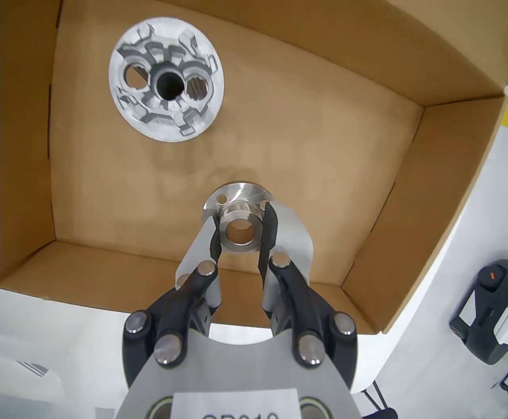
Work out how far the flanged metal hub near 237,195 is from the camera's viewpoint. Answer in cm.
13.3 cm, roughly.
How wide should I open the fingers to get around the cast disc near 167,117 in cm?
Just about 6.0 cm.
